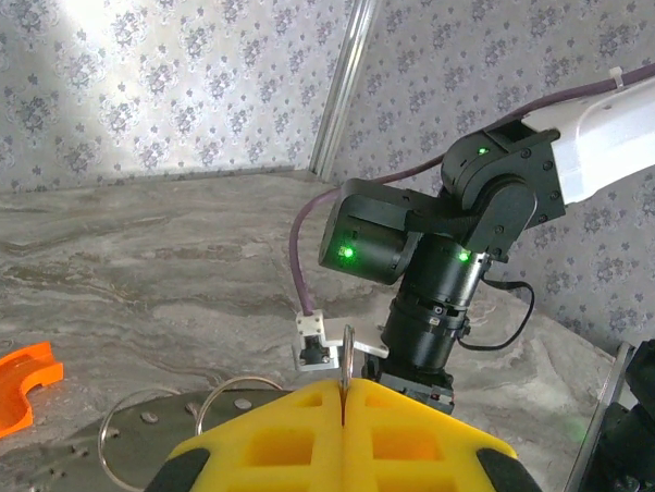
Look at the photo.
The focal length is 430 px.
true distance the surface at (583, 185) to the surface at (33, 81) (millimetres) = 654
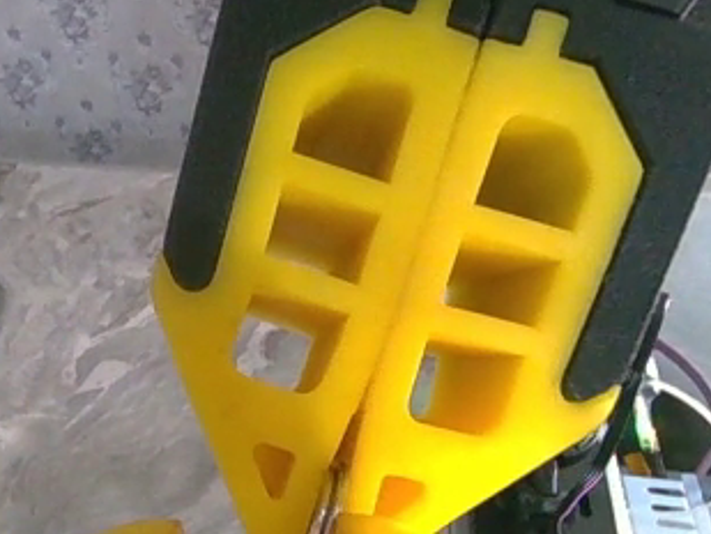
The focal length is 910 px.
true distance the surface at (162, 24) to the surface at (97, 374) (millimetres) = 329
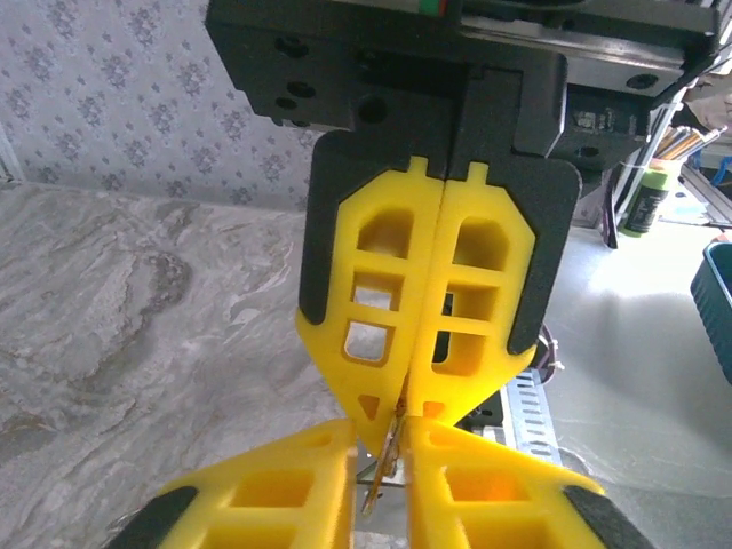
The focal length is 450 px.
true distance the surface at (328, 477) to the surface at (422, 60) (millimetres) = 75
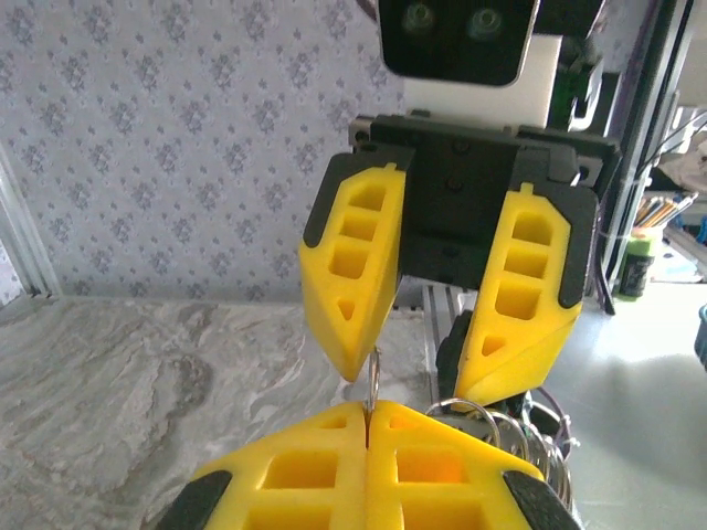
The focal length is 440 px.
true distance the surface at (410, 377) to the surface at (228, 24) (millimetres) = 552
